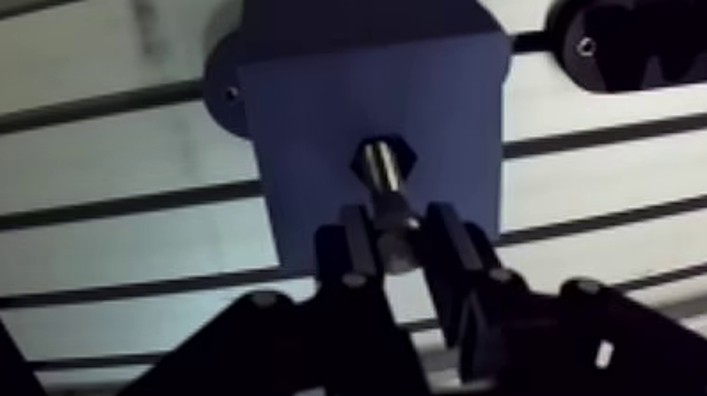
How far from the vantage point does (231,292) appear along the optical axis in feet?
1.065

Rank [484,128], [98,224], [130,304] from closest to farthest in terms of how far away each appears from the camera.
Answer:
[484,128] → [98,224] → [130,304]

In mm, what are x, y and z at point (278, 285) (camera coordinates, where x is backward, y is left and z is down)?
(-325, 36, 42)

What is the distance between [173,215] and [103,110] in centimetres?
5.7

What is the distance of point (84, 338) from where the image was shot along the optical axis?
0.335 meters

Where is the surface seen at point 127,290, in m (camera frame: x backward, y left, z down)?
(-0.322, 0.111, 0.047)

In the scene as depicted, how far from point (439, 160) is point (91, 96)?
0.148m

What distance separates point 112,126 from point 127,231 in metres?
0.054

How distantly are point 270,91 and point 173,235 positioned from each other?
13.6cm

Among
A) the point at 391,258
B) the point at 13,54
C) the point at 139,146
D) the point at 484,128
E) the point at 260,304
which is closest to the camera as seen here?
the point at 260,304

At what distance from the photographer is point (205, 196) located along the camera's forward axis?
29.4 cm

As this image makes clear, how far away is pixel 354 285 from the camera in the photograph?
13.5 cm

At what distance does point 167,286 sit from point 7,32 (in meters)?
0.145

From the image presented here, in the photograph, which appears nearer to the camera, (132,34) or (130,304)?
(132,34)

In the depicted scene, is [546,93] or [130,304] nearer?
[546,93]

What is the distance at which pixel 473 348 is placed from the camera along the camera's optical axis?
0.462 ft

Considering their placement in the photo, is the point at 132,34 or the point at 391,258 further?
the point at 132,34

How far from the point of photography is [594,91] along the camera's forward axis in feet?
0.873

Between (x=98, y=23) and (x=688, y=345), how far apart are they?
8.71 inches

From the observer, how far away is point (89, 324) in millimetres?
329

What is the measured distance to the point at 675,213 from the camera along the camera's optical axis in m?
0.327

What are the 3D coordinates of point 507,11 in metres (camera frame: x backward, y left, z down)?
(-0.254, -0.061, -0.072)

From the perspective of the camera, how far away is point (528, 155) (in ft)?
0.971
